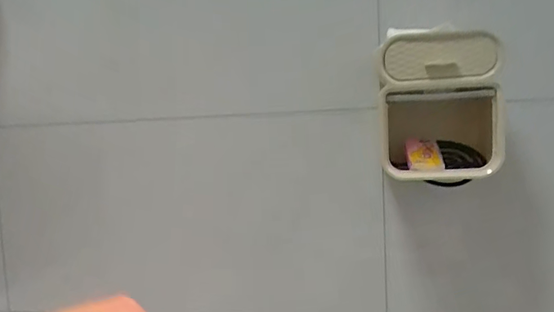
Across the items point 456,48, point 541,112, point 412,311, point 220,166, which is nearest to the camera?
point 456,48

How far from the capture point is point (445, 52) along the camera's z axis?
24.11 inches

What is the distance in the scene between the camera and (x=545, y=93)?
0.675 meters

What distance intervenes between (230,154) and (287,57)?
291mm

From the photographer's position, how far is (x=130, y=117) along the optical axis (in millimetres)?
888

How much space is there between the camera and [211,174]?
900mm

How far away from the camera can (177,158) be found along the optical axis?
88.9cm

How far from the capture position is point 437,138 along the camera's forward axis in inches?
27.32

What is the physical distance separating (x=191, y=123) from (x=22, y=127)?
1.477ft

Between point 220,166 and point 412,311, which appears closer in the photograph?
point 412,311

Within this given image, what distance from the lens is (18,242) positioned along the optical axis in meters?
0.985

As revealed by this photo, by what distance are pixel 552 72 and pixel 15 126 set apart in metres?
1.080

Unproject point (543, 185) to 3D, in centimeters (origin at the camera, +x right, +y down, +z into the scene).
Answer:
(44.9, 5.0, 71.5)

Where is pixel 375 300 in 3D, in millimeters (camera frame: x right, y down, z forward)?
(190, 278, 818)

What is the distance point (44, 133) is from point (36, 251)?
27.7cm

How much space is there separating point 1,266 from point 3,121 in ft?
1.090

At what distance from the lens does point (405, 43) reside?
62.6 cm

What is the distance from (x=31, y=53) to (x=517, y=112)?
0.915 meters

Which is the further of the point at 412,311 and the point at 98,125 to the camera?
the point at 98,125

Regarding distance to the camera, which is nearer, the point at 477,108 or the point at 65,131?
the point at 477,108

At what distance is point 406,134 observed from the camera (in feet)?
2.244

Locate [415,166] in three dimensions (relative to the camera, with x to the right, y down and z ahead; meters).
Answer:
(0.213, 0.017, 0.655)

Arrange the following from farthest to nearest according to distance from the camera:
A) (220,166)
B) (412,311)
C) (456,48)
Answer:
1. (220,166)
2. (412,311)
3. (456,48)
